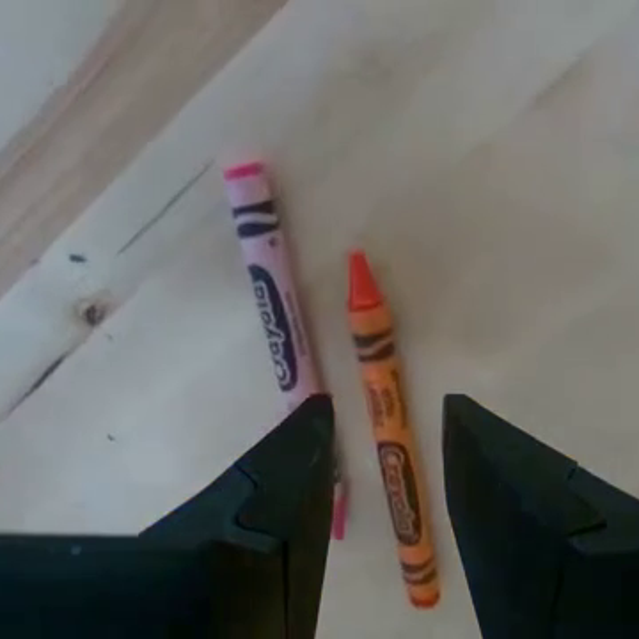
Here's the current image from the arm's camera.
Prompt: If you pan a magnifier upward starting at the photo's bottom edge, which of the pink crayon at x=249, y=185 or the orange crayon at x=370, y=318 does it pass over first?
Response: the orange crayon

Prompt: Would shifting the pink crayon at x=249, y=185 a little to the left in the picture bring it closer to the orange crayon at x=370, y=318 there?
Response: no

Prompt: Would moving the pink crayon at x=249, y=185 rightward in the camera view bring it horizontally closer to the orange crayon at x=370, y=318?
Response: yes

